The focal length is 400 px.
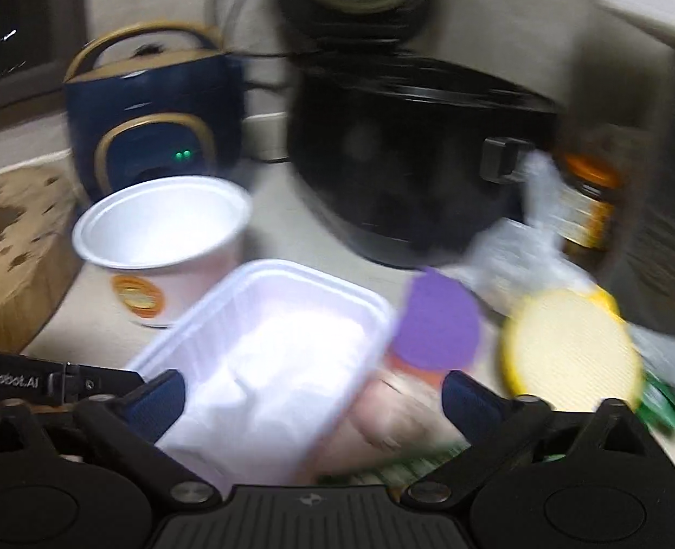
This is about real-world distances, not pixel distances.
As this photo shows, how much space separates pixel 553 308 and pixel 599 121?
0.30m

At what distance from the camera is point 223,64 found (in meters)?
0.37

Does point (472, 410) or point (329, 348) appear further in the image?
point (329, 348)

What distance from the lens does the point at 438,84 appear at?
462mm

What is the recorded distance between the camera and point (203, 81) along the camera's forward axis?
352mm

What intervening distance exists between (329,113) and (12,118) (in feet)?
1.80

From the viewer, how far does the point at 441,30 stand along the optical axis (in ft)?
1.91

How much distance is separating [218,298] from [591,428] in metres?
0.24

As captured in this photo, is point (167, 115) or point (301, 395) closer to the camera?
point (301, 395)

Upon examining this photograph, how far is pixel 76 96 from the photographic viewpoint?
31.8 centimetres

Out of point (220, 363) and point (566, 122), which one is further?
point (566, 122)

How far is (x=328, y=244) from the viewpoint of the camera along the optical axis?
0.41 metres

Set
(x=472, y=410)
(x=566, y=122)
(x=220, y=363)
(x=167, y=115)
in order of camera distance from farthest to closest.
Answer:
(x=566, y=122) → (x=167, y=115) → (x=220, y=363) → (x=472, y=410)

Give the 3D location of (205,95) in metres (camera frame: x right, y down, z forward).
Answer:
(-0.130, -0.180, 0.358)

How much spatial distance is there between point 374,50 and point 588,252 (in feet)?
1.29

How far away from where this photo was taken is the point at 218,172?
1.306ft

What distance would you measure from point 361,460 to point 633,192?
293mm

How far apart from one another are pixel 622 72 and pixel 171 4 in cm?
59.6

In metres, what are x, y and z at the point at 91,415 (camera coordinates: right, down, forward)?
(-0.051, 0.030, 0.069)

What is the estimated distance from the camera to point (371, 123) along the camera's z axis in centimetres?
31.1

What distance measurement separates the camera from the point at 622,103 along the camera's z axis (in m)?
0.36

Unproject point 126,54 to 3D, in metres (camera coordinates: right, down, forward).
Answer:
(-0.256, -0.273, 0.390)

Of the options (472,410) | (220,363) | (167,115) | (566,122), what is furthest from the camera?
(566,122)
